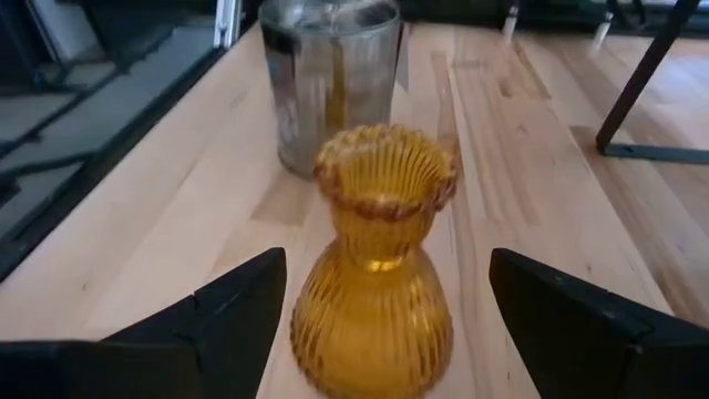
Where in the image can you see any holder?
(377, 278)
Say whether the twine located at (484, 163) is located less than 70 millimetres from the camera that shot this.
can't see any twine
